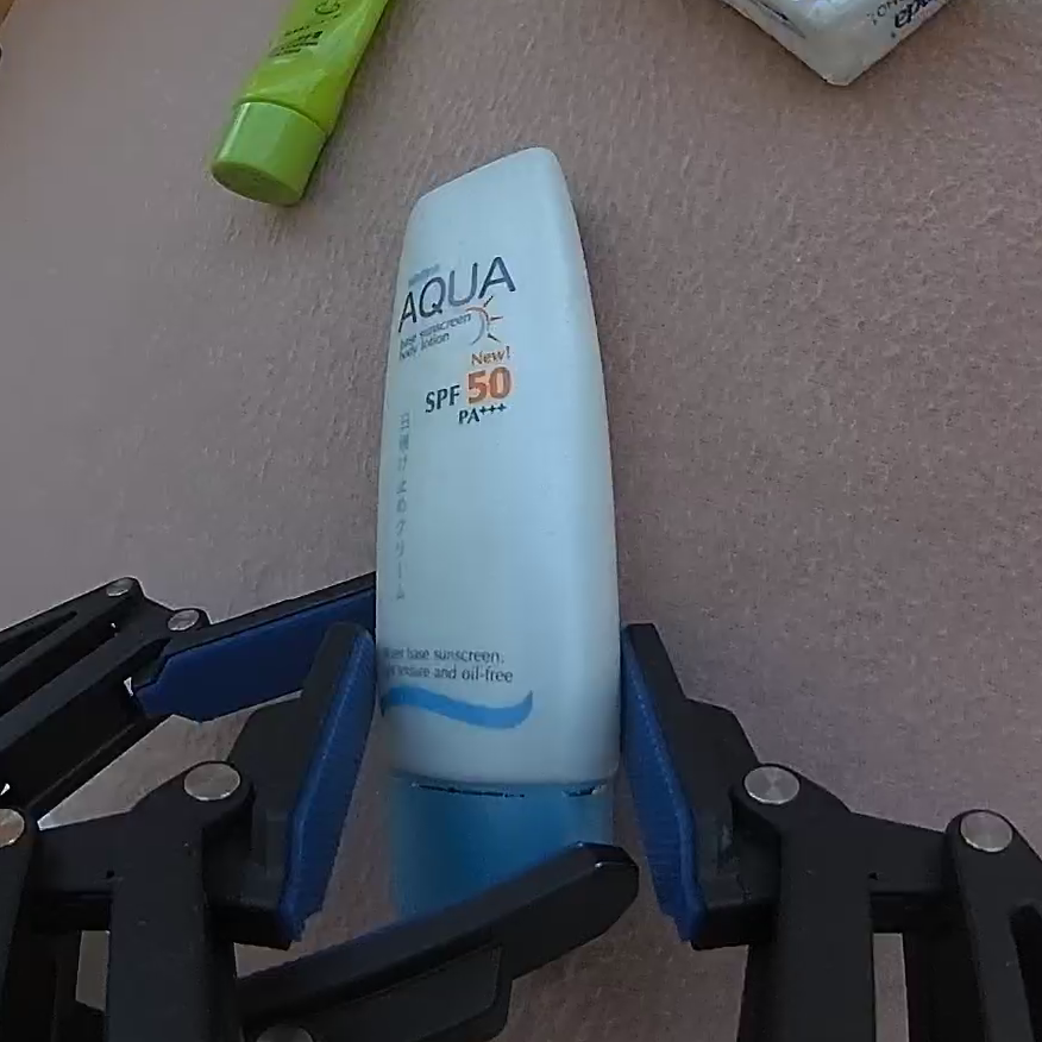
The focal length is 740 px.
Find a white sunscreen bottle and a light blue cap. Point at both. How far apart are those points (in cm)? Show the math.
White sunscreen bottle: at (495, 597), depth ~ 10.8 cm
Light blue cap: at (462, 839), depth ~ 10.3 cm
Offset in the image plane ~ 3.9 cm
Depth offset = 10.8 - 10.3 = 0.5 cm
Distance = sqrt(offset in the image plane**2 + depth offset**2) = sqrt(3.9**2 + 0.5**2) = 3.9 cm
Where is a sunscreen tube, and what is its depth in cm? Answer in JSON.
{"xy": [283, 120], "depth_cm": 17.3}
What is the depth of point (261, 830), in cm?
7.1
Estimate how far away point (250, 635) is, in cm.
12.8
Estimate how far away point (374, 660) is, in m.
0.116
